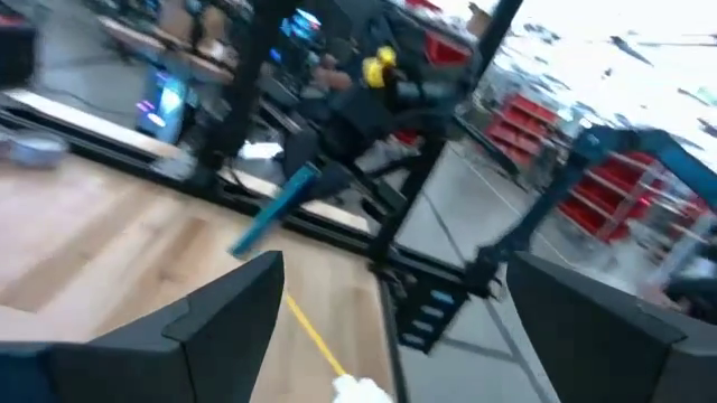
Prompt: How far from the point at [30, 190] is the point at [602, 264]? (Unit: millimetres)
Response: 5193 mm

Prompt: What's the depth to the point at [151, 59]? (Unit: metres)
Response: 2.082 m

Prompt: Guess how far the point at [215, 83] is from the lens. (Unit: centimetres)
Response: 224.8 cm

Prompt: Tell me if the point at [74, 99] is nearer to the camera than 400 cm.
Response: yes

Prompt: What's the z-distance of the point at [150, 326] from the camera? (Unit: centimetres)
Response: 6.2 cm

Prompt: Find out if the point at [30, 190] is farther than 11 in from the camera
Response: yes

